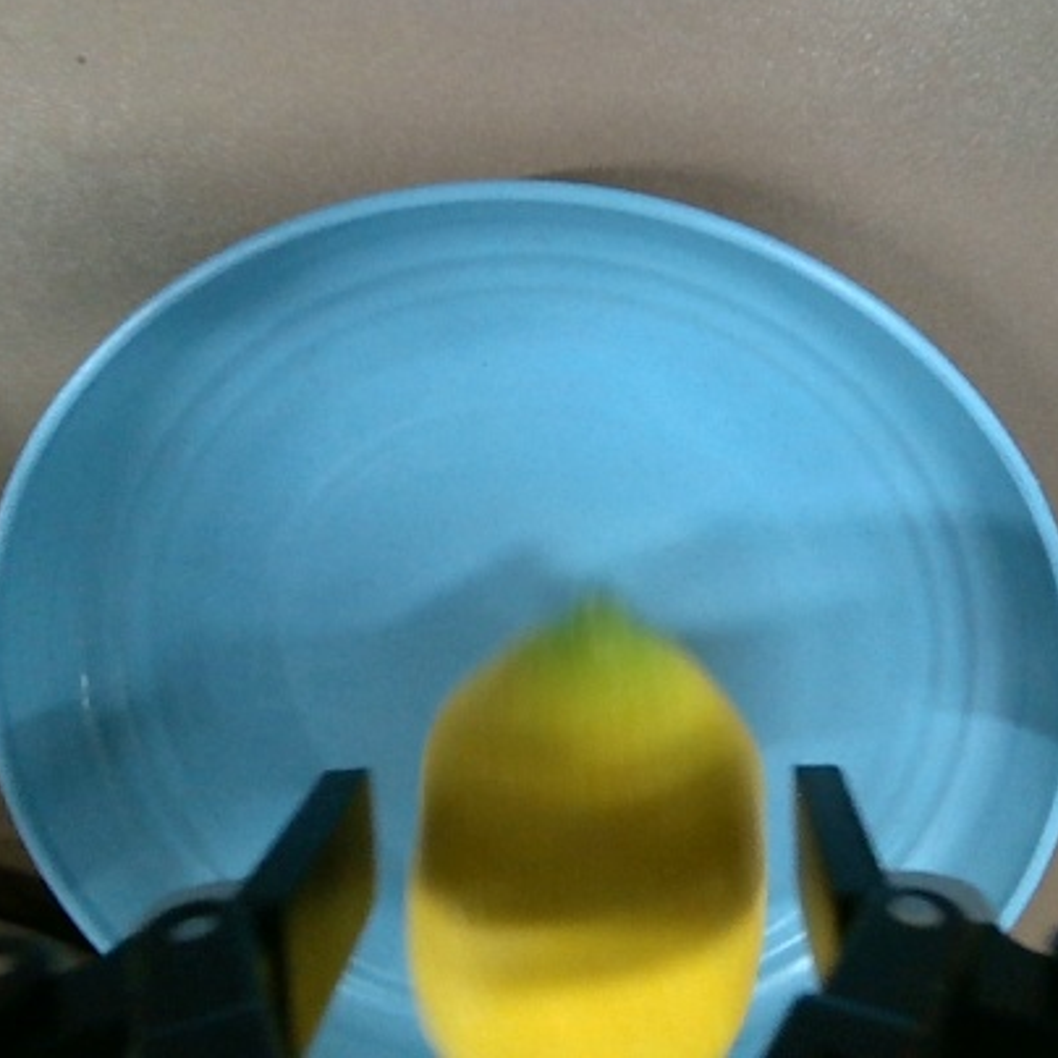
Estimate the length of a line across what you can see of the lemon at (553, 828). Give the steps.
Actual size: about 5.1 cm
Endpoints: (420, 828), (763, 828)
Size in pixels = 763 - 420 = 343 px
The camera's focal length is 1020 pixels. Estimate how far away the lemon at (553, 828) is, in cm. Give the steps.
Distance from the camera = focal length * actual size / size in pixels = 1020 * 5.1 / 343 = 15.2 cm
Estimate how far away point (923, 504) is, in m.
0.18
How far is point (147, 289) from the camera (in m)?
0.18
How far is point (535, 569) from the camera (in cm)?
18.8
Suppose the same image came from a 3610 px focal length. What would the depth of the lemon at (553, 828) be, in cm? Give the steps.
Distance from the camera = focal length * actual size / size in pixels = 3610 * 5.1 / 343 = 53.7 cm
